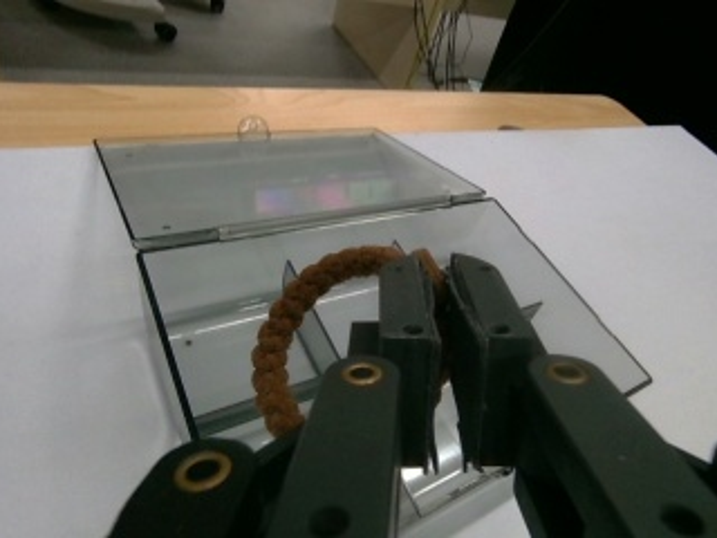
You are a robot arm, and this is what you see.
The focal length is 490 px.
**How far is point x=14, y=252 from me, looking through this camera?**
The estimated depth of point x=14, y=252 from the camera is 219 mm.

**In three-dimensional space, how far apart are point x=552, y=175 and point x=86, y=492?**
The direct distance between point x=552, y=175 and point x=86, y=492 works out to 369 mm.

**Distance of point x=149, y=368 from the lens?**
The distance between the camera and point x=149, y=368 comes out to 198 mm.

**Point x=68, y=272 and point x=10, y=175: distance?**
Going straight from point x=68, y=272 to point x=10, y=175 covers 69 mm.

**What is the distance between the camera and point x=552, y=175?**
Relative to the camera, point x=552, y=175 sits at a depth of 391 mm.

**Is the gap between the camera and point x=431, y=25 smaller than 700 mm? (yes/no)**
no

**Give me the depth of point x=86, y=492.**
Point x=86, y=492 sits 165 mm from the camera.

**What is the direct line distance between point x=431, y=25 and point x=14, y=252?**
Going straight from point x=431, y=25 to point x=14, y=252 covers 1574 mm.

